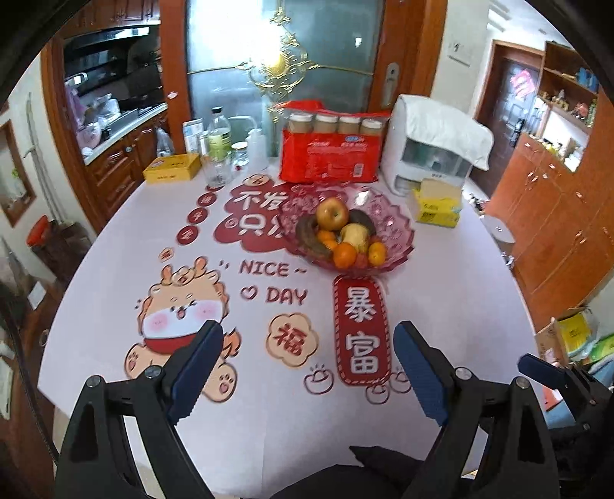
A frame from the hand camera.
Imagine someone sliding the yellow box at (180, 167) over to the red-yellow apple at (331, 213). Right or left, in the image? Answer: right
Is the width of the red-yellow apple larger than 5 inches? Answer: Nope.
